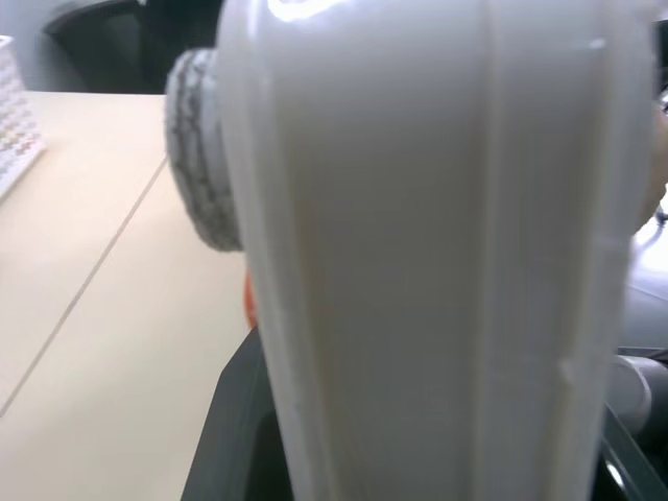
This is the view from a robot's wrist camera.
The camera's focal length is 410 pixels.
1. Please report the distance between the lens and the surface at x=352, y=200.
5.5 centimetres
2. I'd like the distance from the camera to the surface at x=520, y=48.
5.0 centimetres
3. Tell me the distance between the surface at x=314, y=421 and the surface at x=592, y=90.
5.8 centimetres
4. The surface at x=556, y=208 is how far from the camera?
5.4 centimetres
